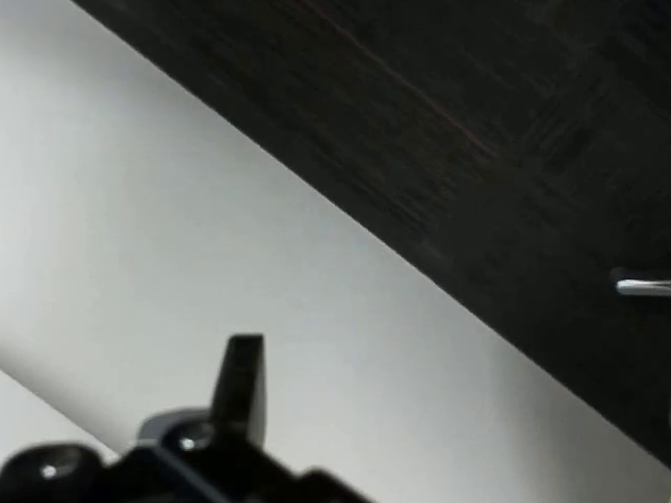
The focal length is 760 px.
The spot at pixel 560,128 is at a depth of 126.0 centimetres.
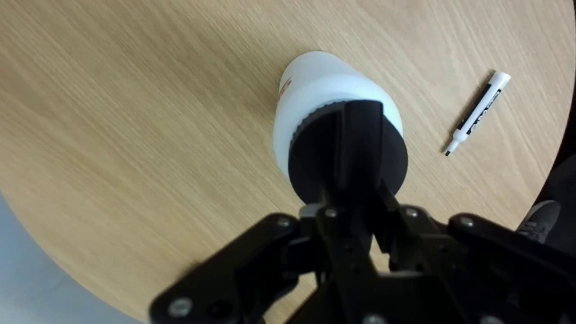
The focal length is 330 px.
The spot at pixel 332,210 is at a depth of 12.8 centimetres.
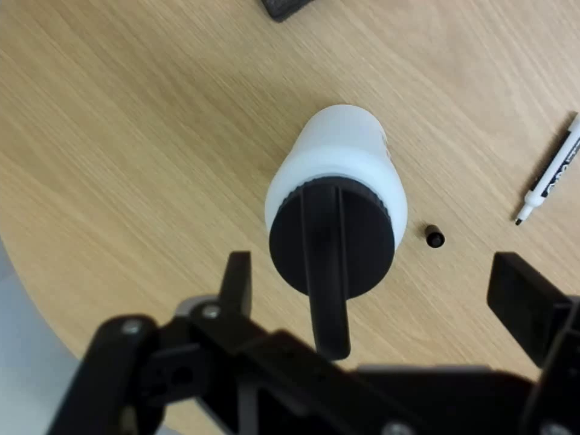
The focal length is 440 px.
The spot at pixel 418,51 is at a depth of 41.8 centimetres.
